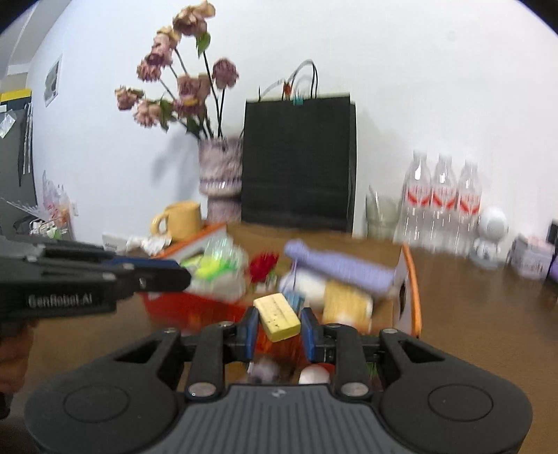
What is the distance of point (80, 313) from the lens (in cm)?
8.6

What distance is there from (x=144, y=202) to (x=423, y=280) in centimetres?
99.2

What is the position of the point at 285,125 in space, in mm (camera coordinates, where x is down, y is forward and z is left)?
(-274, 515, -11)

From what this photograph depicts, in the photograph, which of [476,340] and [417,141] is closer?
[476,340]

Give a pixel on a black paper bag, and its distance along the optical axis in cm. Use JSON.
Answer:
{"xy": [296, 161], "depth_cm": 52.9}

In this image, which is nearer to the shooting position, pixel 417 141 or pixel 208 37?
pixel 208 37

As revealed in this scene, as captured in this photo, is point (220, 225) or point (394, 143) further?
point (394, 143)

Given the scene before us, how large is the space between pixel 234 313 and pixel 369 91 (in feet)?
1.854

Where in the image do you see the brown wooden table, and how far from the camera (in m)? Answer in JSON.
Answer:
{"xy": [488, 307], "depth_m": 0.320}

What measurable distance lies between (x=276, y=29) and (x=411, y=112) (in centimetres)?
41.9

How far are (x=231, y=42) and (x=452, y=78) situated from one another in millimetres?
606

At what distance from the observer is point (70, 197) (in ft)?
4.106

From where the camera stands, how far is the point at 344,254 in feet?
1.386

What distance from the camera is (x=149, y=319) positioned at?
12.59 inches

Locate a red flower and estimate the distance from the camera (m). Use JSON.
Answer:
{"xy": [263, 265], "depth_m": 0.382}

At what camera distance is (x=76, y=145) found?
1.064 meters

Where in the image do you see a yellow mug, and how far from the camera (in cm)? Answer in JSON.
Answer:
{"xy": [180, 218], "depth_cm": 58.7}

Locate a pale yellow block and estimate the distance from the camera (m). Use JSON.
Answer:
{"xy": [277, 316], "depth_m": 0.146}

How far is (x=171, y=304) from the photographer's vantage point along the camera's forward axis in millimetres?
286

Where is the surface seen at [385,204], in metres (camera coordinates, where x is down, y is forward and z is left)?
(-0.113, 0.569, -0.248)

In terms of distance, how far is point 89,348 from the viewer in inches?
9.88

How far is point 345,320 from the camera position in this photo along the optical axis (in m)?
0.261

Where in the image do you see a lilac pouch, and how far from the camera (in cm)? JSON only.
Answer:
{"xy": [342, 267], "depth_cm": 31.1}
